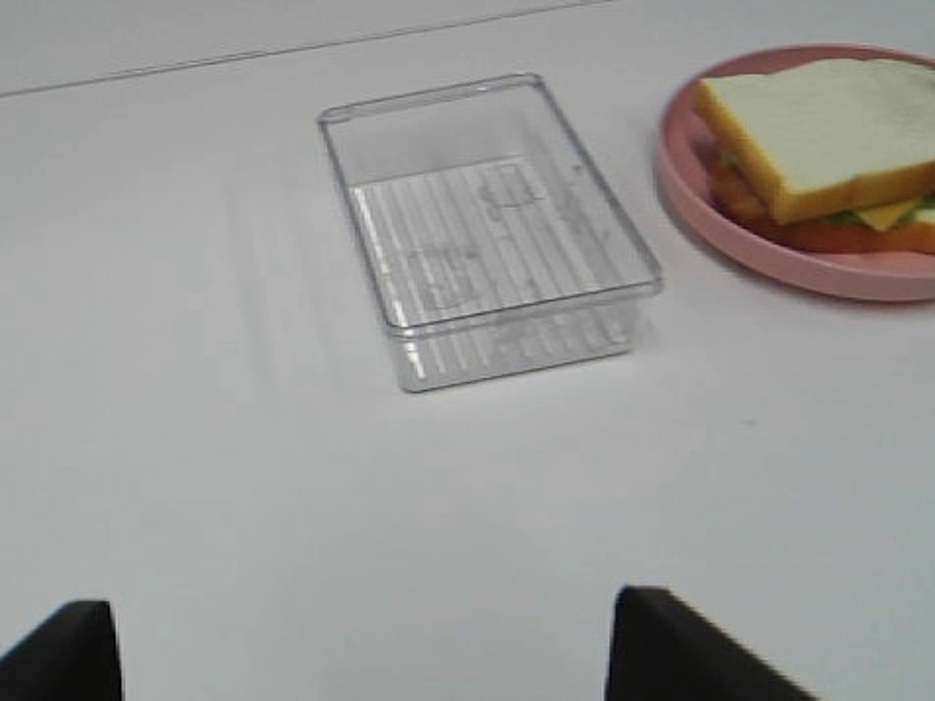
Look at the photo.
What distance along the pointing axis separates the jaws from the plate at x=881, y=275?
36.0 cm
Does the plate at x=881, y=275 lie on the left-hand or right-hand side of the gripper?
right
